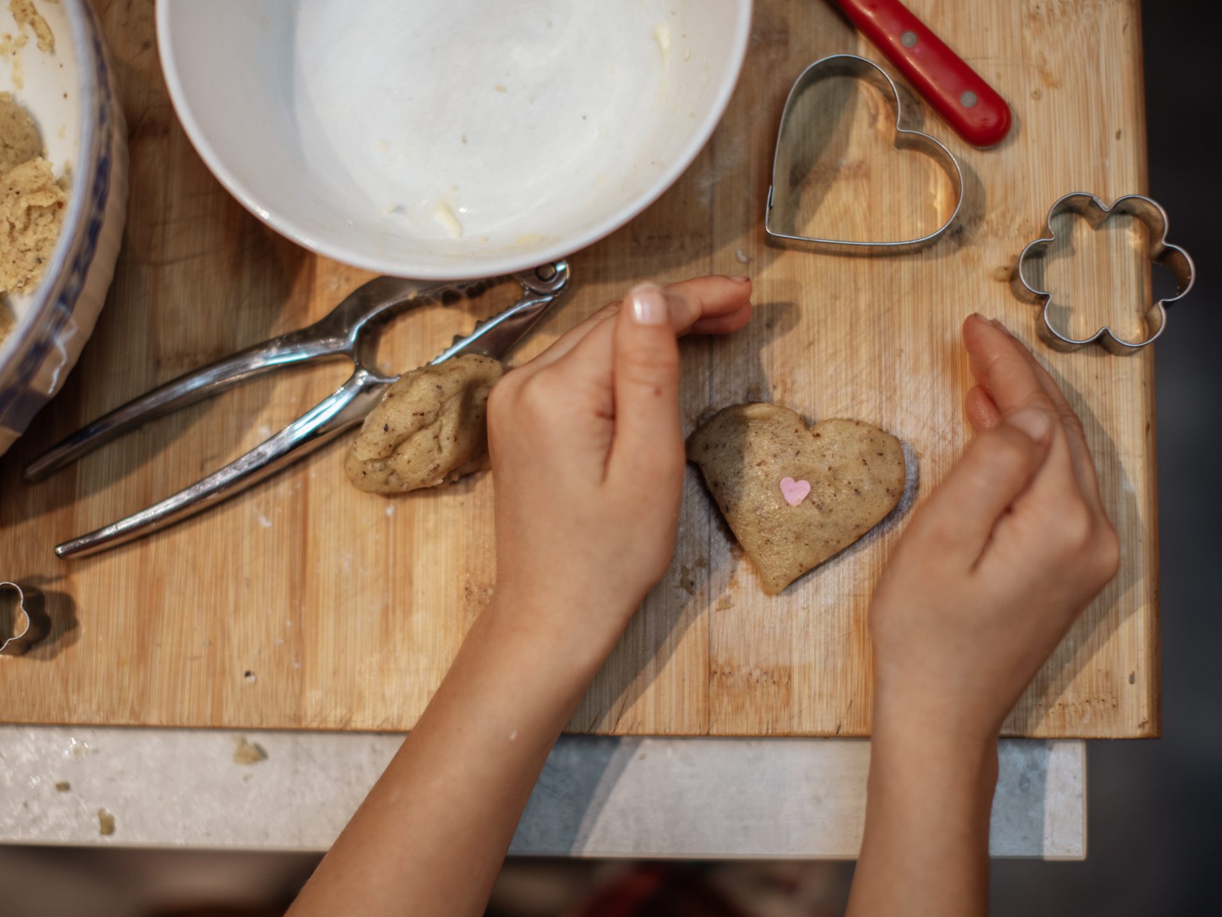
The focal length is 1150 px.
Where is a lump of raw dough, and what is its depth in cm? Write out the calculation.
Location: (795, 483)
Endpoints: (688, 456), (896, 503)
Size in the image = √((896 - 688)² + (503 - 456)²) = 213 px
Physical size ≈ 6.2 cm
Depth = focal length × physical size / size in the image = 1150 × 6.2 / 213 = 33.5 cm
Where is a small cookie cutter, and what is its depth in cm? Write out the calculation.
Location: (901, 142)
Endpoints: (830, 56), (898, 252)
Size in the image = √((898 - 830)² + (252 - 56)²) = 207 px
Physical size ≈ 6.2 cm
Depth = focal length × physical size / size in the image = 1150 × 6.2 / 207 = 34.4 cm
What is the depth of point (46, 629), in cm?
34.0
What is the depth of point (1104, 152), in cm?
34.8
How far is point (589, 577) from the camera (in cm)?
31.6
